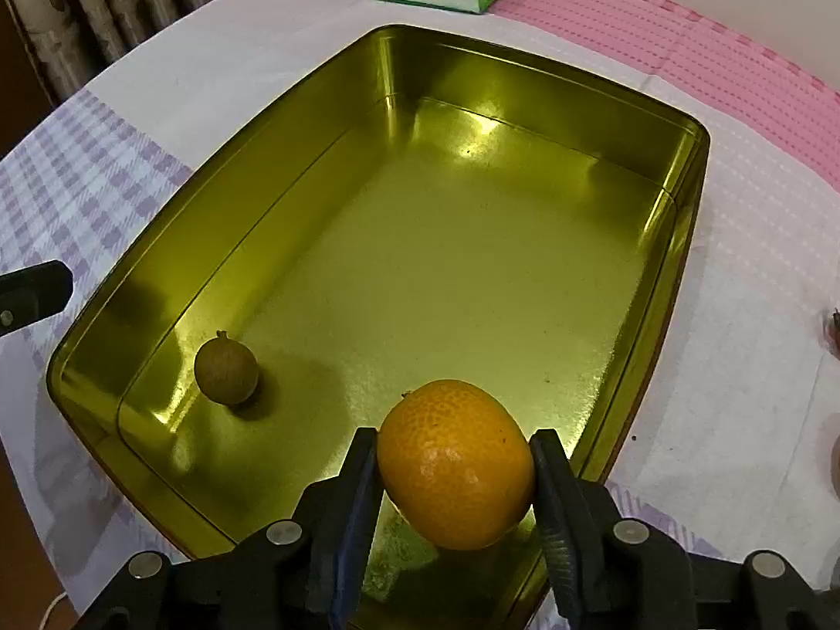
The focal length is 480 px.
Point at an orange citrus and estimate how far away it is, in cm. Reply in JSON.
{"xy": [450, 449], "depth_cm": 10.0}
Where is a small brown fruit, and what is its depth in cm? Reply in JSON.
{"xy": [227, 373], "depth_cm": 15.5}
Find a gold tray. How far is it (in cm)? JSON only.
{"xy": [446, 205], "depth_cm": 21.0}
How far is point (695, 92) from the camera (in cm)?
26.3
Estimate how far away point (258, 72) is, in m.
0.28
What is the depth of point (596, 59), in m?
0.28
